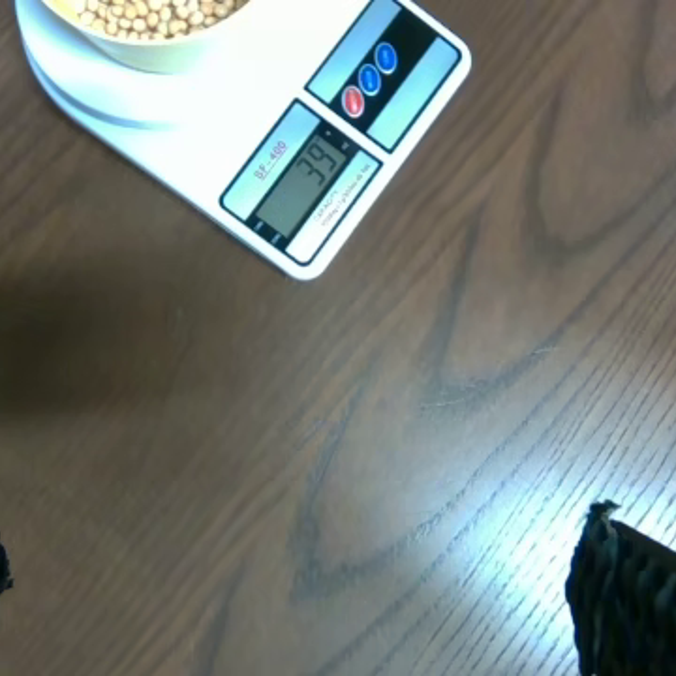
<question>Where's the scale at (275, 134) relative to you, gripper frame, all three ways?</question>
<answer>left: 0.8 centimetres, then up: 3.0 centimetres, then forward: 24.9 centimetres</answer>
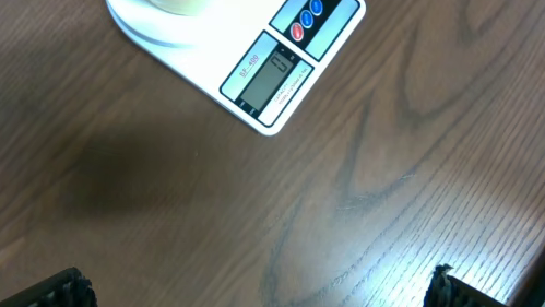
<question>Where's the scale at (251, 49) relative to you, gripper frame, all three ways?</question>
<answer>left: 0.8 centimetres, then up: 3.0 centimetres, then forward: 24.7 centimetres</answer>
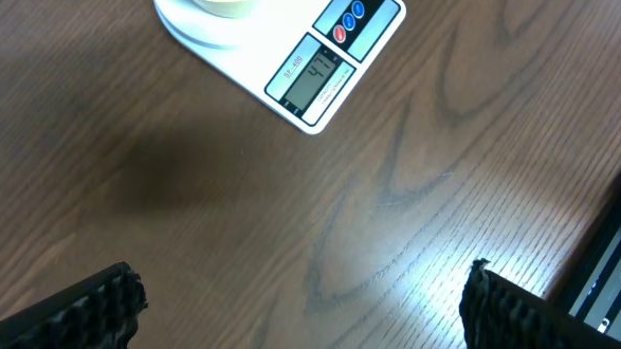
<question>Where's the scale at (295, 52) relative to you, gripper frame, all three ways?</question>
<answer>left: 0.8 centimetres, then up: 3.0 centimetres, then forward: 24.9 centimetres</answer>
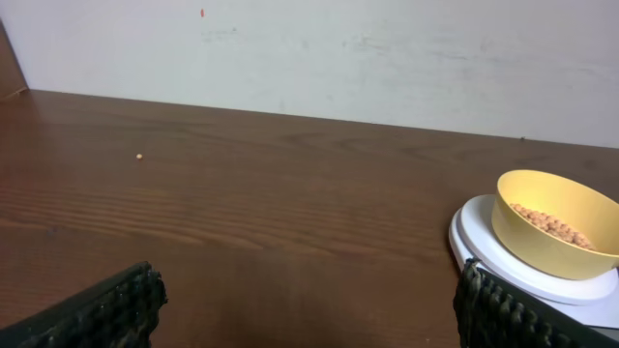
<question>Where's the scale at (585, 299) relative to you, gripper frame, all three ways?</question>
<answer>right: 23.4 centimetres, then down: 14.1 centimetres, then forward: 12.2 centimetres</answer>
